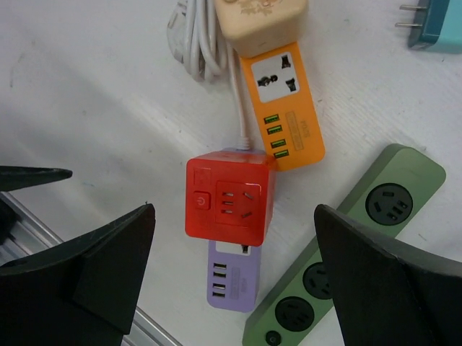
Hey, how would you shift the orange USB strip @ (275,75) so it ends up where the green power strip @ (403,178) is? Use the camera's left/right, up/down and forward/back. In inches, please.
right by 4.1 in, then down by 3.4 in, then back by 0.1 in
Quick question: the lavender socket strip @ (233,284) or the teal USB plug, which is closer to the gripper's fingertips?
the lavender socket strip
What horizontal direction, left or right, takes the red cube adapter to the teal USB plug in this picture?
right
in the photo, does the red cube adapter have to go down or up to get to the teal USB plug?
up
